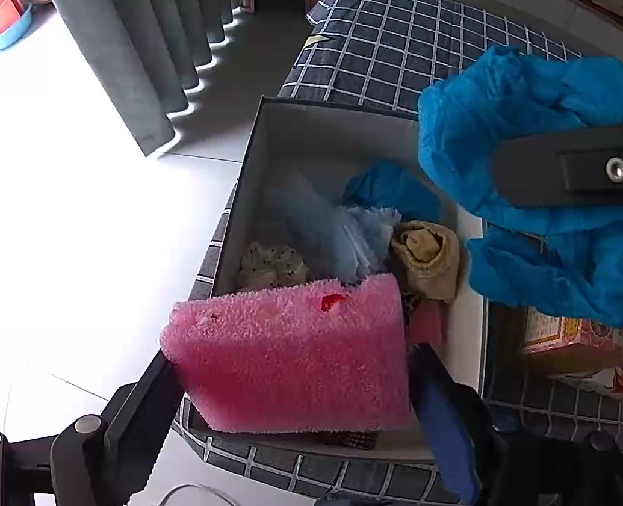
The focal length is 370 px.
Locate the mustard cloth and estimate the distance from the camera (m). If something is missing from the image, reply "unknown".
<428, 254>, 0.287 m
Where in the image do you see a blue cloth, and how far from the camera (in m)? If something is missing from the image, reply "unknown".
<392, 191>, 0.325 m
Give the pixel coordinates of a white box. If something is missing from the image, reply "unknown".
<474, 326>
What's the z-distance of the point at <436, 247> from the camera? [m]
0.280 m
